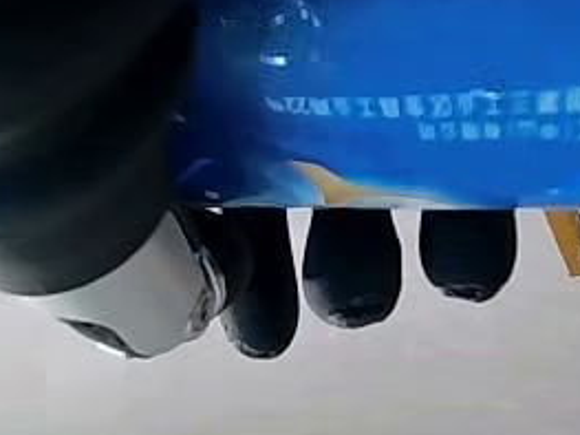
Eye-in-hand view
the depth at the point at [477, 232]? Approximately 0.132 m.
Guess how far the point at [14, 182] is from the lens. Maybe 0.071 m.
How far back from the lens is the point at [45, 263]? About 0.083 m.
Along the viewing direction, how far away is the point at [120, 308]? Its depth is about 0.096 m.
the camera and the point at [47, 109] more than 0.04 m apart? Yep.
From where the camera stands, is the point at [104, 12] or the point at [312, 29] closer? It's the point at [104, 12].
